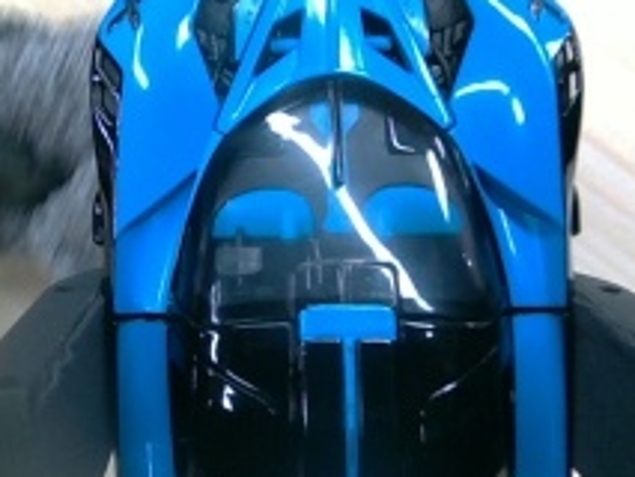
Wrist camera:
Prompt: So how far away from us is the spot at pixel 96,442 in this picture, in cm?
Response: approx. 7.5 centimetres

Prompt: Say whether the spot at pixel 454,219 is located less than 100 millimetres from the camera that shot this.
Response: yes

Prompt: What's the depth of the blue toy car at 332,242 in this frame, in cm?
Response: approx. 7.5 centimetres

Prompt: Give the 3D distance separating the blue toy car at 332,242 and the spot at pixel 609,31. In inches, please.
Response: approx. 8.6 inches

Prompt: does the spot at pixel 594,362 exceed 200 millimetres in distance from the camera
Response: no

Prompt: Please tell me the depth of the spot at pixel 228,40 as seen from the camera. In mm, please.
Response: approx. 80 millimetres

